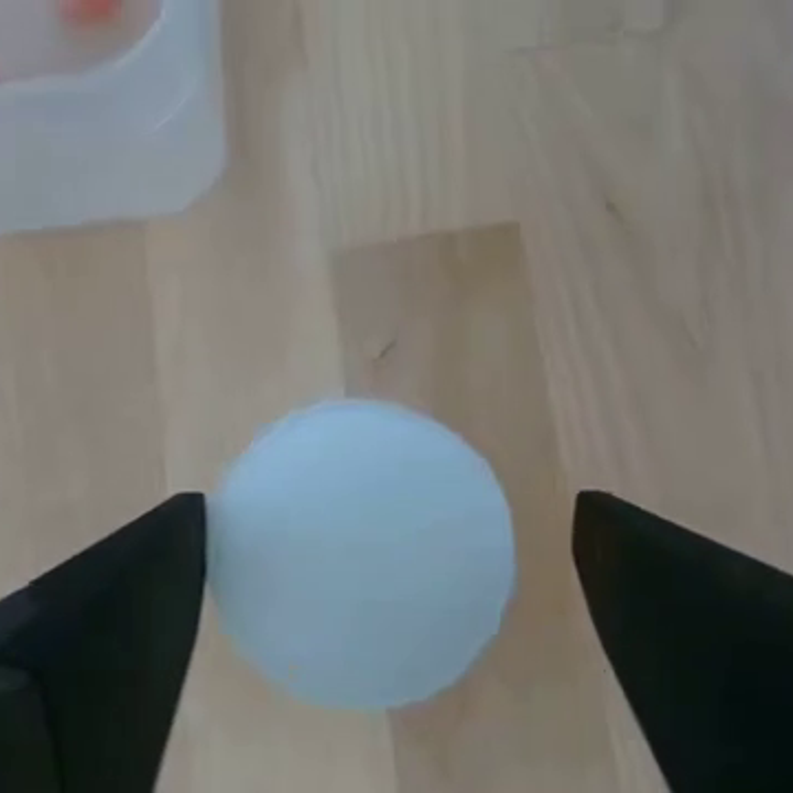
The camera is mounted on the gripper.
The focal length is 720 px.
Give me the range from the camera to the round white cap @ <360, 538>. In cm, please. Answer in JSON.
Answer: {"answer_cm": 10.1}
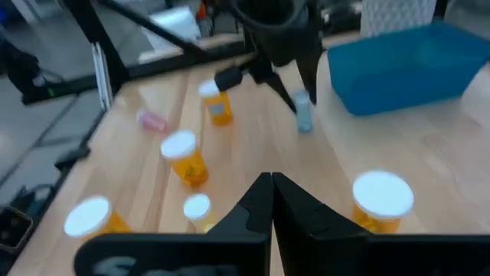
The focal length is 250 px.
Give me the range from the camera to the blue bin @ <385, 80>. In cm, please. Answer in JSON.
Answer: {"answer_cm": 32.6}
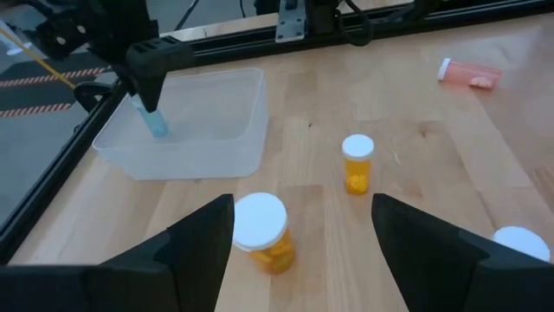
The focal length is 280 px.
Give me the range from the camera to the pink bottle @ <476, 76>. In cm, please. Answer in JSON.
Answer: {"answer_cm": 33.3}
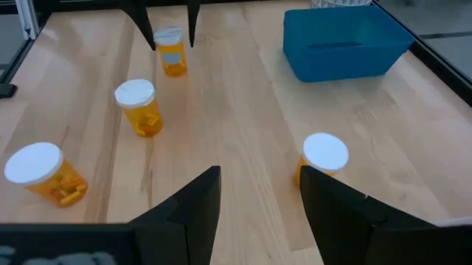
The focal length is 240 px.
Give me the range from the camera to the white cap @ <33, 164>. In cm, please. Answer in JSON.
Answer: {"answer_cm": 22.0}
